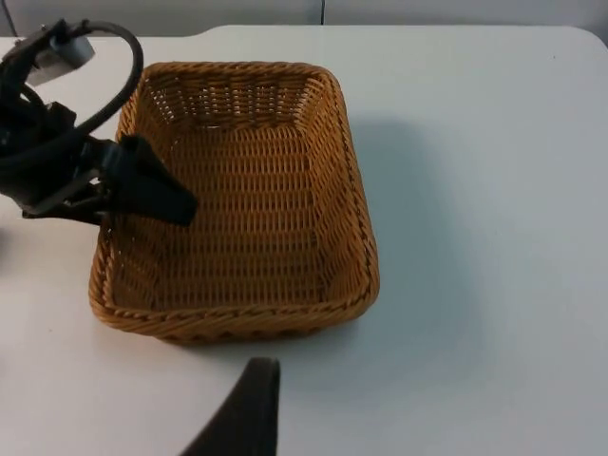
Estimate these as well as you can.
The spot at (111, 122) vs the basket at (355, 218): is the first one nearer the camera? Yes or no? No.
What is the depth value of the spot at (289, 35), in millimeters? Approximately 712 millimeters.
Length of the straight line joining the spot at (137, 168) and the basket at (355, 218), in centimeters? Approximately 15.8 centimeters.
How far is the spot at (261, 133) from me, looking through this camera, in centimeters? Approximately 58.3 centimeters.
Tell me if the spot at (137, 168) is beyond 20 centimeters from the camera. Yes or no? Yes.
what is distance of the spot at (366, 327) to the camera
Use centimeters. Approximately 44.7 centimeters.
